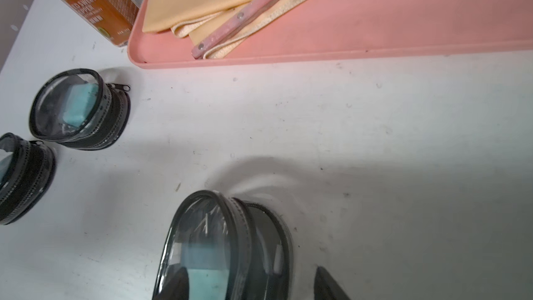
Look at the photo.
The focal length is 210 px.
<question>How far must the end effector move forward until its tips are level with the pink tray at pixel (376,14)?
(A) 5.2 inches (B) 7.6 inches</question>
<answer>A</answer>
<question>Left or right of the claw is the pink tray?
(A) left (B) right</question>
<answer>B</answer>
<question>What vertical jog, in the gripper frame, puts the fingertips in line with the pink tray?
(A) up 4.3 inches (B) down 4.3 inches</question>
<answer>A</answer>
